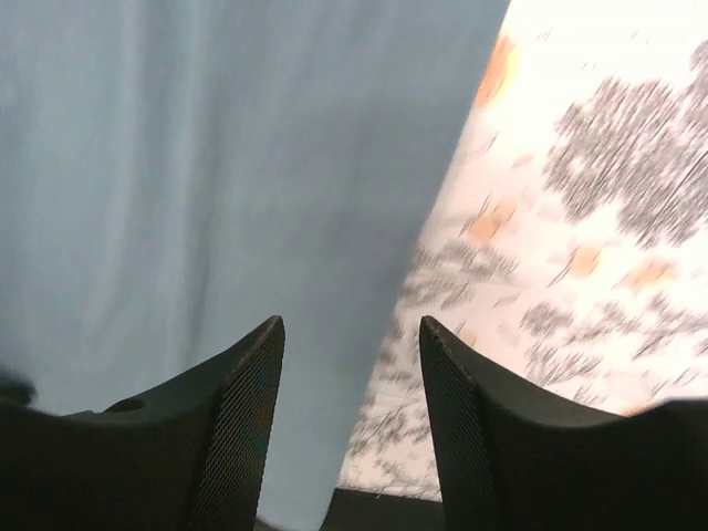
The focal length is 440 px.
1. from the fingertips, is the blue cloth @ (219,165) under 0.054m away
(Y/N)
N
